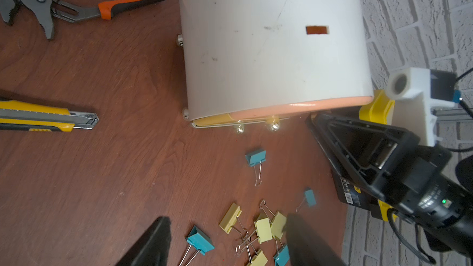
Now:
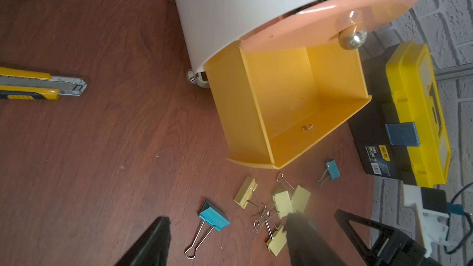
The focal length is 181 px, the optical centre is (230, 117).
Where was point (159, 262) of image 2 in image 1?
on the gripper
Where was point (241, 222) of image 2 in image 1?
[224, 246]
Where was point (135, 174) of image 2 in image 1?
[132, 200]
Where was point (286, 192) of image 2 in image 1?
[267, 219]
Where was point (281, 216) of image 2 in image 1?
[260, 241]
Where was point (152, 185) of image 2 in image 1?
[146, 211]
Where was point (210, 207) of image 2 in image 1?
[198, 232]
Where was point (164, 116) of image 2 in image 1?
[163, 146]
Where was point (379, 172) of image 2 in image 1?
[351, 202]
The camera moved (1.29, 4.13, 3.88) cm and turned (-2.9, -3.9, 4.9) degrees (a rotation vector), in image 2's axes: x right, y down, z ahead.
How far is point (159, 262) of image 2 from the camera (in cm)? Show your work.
Same point in image 1: it moves with the camera, so can't triangulate
Depth ≈ 8.0 cm
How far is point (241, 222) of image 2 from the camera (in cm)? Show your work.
Same point in image 1: (224, 246)
Lens distortion: small, but non-square pixels can throw off triangulation
Depth ≈ 34.4 cm
